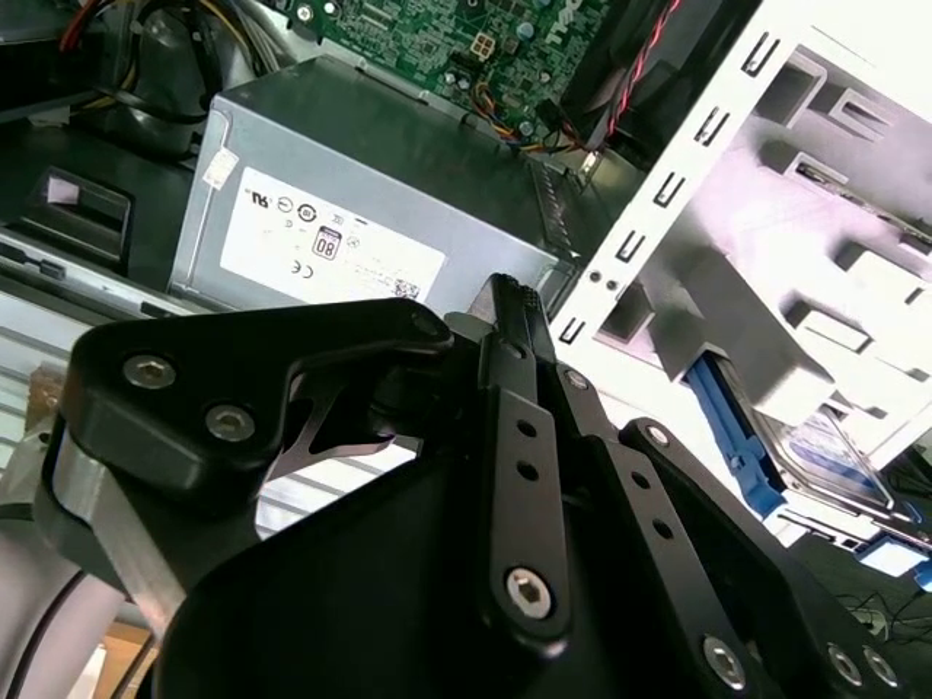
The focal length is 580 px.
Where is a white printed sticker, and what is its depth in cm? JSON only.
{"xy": [296, 243], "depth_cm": 21.5}
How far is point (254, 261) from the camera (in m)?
0.22
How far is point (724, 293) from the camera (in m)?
0.34
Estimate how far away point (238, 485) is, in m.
0.07
